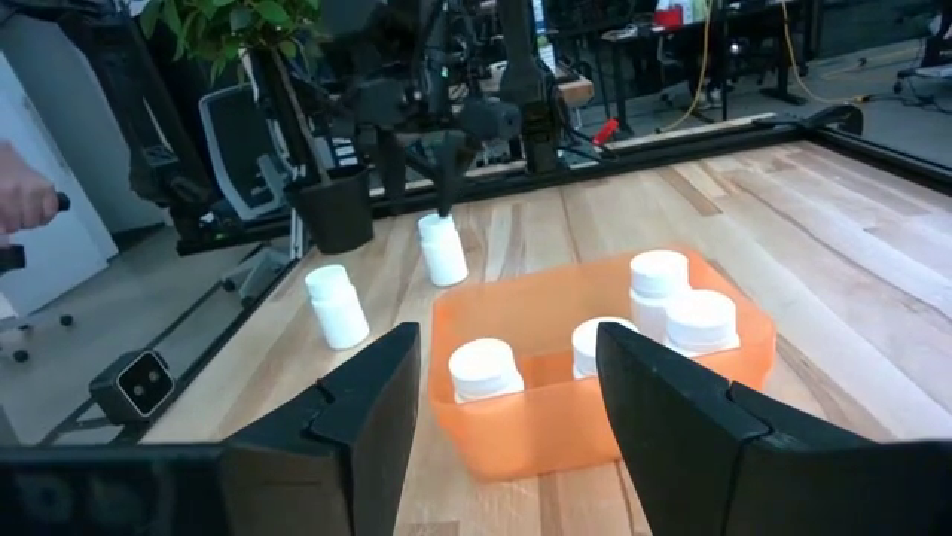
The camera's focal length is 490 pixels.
[INFO] fingers closest to the pill bottle at x=702, y=310 or the orange basket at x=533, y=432: the orange basket
[INFO] the white cap at x=659, y=267 L/R of the fingertips: right
[INFO] camera-to-white cap at x=659, y=267 distance: 0.277 meters
